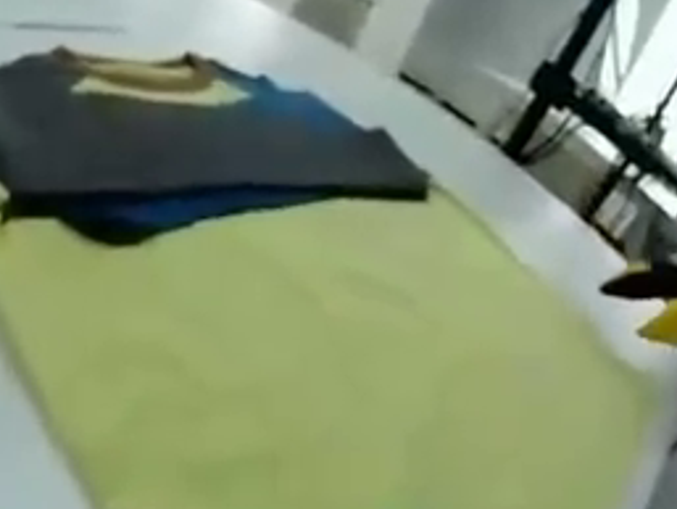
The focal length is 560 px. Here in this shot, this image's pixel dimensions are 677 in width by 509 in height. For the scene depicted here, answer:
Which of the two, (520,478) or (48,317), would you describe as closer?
(48,317)

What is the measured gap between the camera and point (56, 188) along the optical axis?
0.713 ft

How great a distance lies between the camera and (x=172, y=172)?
27.4 cm

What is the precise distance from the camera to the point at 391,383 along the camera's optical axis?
0.231 m

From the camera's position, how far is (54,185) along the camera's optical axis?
0.218 meters

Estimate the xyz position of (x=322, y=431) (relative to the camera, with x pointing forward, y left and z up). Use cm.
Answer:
(19.1, 0.5, -6.2)

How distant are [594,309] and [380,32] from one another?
4.247m

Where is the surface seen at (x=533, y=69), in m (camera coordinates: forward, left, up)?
(4.460, -1.719, 1.617)

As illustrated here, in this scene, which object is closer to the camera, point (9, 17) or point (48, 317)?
point (48, 317)

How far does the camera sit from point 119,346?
0.177 meters

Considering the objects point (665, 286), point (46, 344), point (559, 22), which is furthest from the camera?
point (559, 22)

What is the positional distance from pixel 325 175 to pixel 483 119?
15.753 feet

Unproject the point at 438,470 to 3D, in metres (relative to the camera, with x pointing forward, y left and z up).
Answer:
(0.202, -0.041, -0.080)

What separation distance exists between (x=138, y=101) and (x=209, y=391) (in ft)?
0.765

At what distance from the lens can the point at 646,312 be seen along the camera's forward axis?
52.3cm

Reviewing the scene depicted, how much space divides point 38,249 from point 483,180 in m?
0.457

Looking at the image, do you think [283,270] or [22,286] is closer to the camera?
[22,286]

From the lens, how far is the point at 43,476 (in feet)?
0.420

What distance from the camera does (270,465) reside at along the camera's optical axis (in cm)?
16.8

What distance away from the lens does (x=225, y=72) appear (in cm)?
46.3

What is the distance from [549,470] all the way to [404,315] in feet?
0.341

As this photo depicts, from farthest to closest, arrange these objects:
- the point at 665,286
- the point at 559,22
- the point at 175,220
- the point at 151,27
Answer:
the point at 559,22
the point at 151,27
the point at 665,286
the point at 175,220

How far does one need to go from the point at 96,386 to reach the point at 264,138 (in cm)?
24.0
